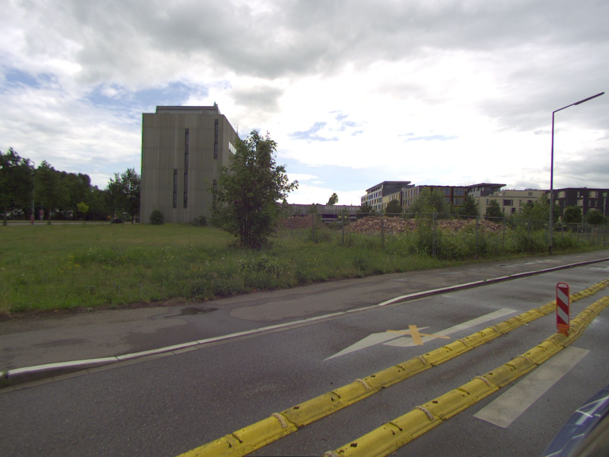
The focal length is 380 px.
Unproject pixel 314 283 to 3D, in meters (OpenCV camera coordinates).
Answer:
(0.23, 1.30, 9.35)

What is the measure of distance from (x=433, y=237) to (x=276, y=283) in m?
8.93

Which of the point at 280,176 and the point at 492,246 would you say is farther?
the point at 492,246

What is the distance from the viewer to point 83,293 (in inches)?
265

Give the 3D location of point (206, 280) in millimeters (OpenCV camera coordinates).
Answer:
(-2181, 1113, 8331)

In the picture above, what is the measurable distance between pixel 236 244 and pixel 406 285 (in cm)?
935

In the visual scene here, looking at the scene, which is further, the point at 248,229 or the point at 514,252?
the point at 514,252

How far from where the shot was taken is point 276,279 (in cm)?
880

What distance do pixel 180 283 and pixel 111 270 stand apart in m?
2.82

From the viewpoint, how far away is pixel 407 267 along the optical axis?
1261 centimetres

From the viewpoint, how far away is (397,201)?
261ft

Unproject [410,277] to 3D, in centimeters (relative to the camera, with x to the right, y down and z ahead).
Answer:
(297, 133, 1083)

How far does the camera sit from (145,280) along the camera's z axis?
7.95m

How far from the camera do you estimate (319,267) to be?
35.2ft

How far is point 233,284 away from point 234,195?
9.38 m

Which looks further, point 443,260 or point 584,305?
point 443,260

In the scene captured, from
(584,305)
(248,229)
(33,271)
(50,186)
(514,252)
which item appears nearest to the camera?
(584,305)

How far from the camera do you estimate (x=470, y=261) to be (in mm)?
15844

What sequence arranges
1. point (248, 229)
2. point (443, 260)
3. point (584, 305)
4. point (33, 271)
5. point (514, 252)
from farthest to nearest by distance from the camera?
point (514, 252)
point (248, 229)
point (443, 260)
point (33, 271)
point (584, 305)

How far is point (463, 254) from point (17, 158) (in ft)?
190

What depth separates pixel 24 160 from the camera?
51.4 meters

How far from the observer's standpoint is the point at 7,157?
161ft

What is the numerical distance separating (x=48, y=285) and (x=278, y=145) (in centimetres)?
1213
